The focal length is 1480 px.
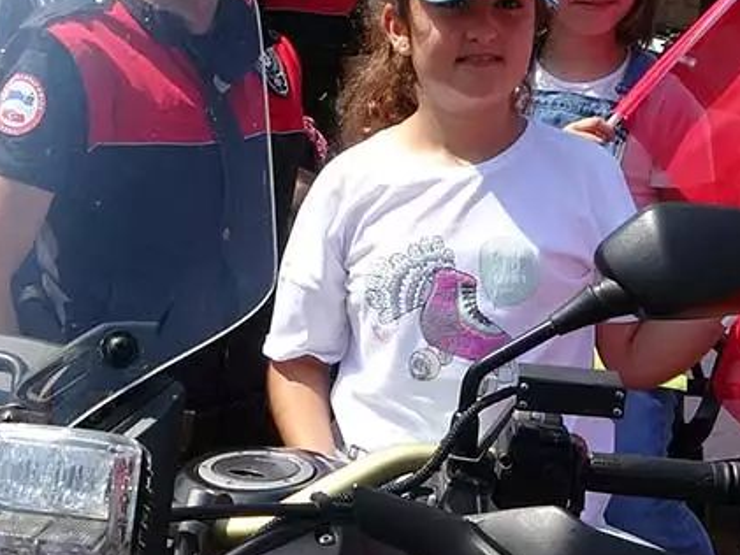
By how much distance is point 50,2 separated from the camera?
1.76 meters

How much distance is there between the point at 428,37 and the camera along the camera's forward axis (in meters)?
2.26

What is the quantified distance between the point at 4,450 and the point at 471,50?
118cm

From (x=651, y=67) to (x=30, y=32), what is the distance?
2026 mm

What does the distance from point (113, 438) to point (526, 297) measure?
1027mm

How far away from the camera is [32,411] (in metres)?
1.47

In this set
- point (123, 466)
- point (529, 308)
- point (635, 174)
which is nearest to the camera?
point (123, 466)

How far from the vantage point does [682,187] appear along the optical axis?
3.29m

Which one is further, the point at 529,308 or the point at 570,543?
the point at 529,308

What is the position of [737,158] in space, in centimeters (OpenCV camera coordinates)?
(81, -26, 325)

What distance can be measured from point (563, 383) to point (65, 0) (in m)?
0.74

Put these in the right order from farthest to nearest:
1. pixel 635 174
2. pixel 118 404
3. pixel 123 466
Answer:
pixel 635 174, pixel 118 404, pixel 123 466

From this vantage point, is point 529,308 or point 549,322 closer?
point 549,322

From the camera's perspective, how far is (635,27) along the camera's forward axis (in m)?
3.50

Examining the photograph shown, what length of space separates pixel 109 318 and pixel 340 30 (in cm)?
288

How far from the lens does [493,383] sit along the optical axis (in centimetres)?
207

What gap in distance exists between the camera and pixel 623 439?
2788mm

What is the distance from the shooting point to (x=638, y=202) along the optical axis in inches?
127

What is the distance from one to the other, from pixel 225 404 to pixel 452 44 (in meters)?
0.76

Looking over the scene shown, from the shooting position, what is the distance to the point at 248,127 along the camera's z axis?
179cm

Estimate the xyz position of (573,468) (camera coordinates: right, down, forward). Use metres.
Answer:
(0.22, 0.20, 1.58)

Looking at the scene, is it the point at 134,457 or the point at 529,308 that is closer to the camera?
the point at 134,457

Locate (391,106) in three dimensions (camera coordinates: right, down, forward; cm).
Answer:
(4, -32, 274)
